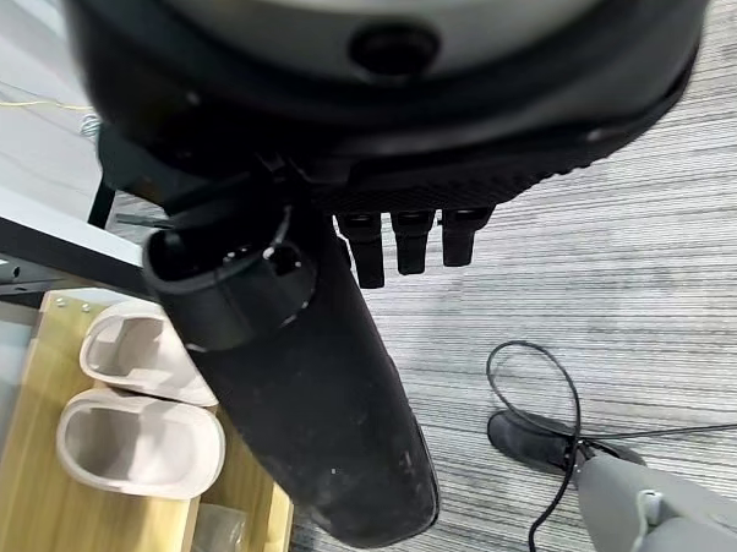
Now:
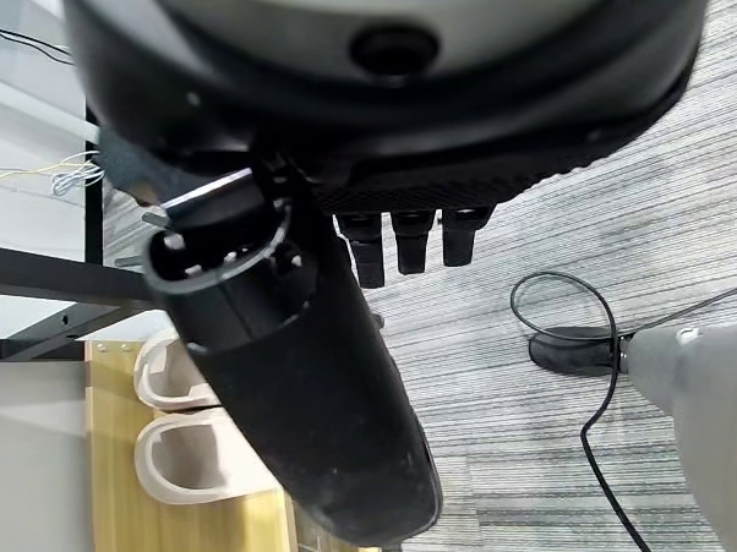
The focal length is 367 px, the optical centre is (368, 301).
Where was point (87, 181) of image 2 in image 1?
hidden
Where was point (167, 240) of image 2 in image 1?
on the gripper
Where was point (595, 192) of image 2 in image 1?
[596, 286]
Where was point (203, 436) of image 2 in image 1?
[128, 424]
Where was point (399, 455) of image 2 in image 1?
on the gripper
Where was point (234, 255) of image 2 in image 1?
on the gripper
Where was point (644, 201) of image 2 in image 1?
[641, 308]
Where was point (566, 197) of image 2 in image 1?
[566, 282]
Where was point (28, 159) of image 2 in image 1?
[68, 94]
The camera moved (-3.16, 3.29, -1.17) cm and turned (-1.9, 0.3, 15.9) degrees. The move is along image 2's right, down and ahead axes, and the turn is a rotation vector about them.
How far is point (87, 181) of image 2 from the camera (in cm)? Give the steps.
In image 1: hidden, so can't triangulate
Estimated depth ≈ 109.8 cm
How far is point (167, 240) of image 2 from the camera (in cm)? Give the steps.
In image 1: it moves with the camera, so can't triangulate
Estimated depth ≈ 6.2 cm
